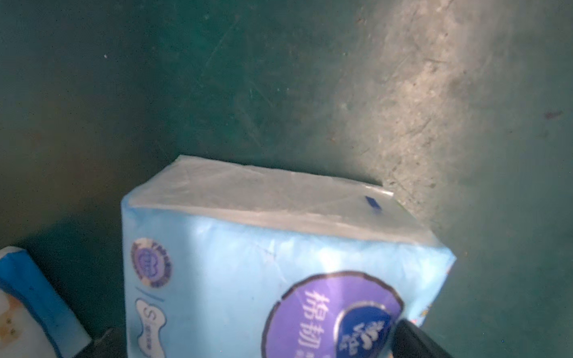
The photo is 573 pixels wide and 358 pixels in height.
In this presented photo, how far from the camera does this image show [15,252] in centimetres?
13.3

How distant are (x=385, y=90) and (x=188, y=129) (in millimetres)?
89

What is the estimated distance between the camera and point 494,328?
16.2 centimetres

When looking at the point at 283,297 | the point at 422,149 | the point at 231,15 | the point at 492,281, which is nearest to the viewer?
the point at 283,297

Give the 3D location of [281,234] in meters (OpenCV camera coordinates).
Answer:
(-0.002, 0.015, 0.077)

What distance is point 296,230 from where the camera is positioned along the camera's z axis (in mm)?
78

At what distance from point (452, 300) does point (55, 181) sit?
218mm

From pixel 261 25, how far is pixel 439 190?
105 mm

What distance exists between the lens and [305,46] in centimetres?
11.1

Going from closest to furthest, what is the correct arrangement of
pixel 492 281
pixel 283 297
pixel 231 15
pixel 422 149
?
pixel 283 297 → pixel 231 15 → pixel 422 149 → pixel 492 281

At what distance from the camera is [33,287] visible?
0.439 feet

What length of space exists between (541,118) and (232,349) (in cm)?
14.7

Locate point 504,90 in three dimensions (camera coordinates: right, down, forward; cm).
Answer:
(8.7, -3.4, 11.9)

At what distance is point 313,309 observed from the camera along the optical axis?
8.1 centimetres

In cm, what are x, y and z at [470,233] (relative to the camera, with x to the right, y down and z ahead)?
(8.7, 2.4, 14.2)

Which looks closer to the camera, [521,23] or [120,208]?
[521,23]

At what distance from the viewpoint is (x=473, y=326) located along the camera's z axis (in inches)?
6.36

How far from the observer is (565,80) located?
0.12m

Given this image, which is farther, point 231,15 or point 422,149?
point 422,149

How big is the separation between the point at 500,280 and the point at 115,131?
204 millimetres

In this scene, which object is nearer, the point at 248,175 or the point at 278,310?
the point at 278,310

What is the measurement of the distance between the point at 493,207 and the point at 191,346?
14.1 centimetres

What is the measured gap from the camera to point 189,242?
75mm
